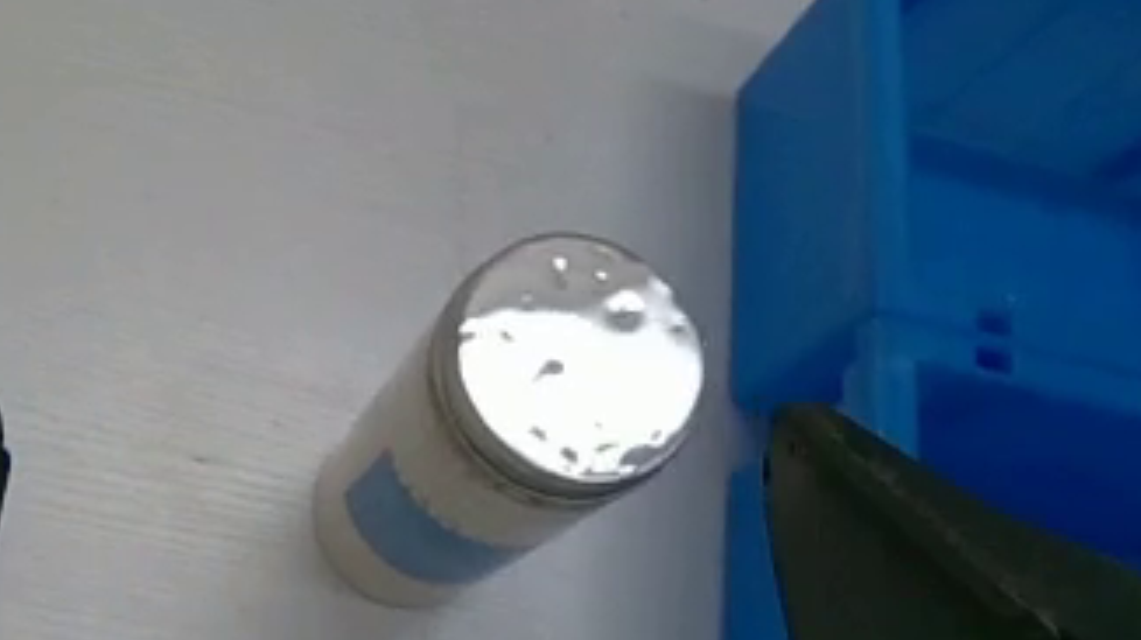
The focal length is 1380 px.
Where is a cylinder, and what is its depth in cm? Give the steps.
Location: (547, 393)
Endpoints: (435, 321), (563, 526)
Span in pixels = sqrt((563 - 435)^2 + (526 - 321)^2) = 242 px
Actual span ≈ 5.3 cm
Depth = focal length * actual span / span in pixels = 1380 * 5.3 / 242 = 30.2 cm
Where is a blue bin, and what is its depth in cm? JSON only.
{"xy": [1062, 141], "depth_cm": 52.5}
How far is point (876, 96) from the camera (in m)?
0.396
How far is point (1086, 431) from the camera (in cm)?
39.2
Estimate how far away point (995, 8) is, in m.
0.460
